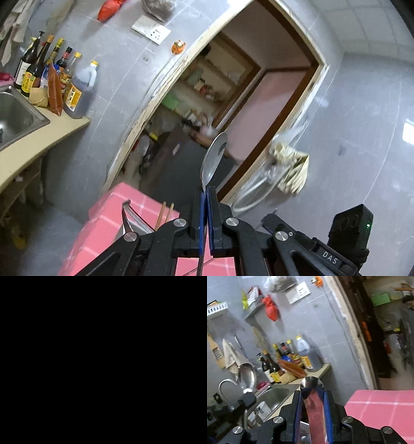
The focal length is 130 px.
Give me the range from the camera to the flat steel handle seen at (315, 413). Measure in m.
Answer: 0.118m
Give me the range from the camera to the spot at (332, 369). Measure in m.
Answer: 0.911m
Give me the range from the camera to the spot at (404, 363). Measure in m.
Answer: 1.394m
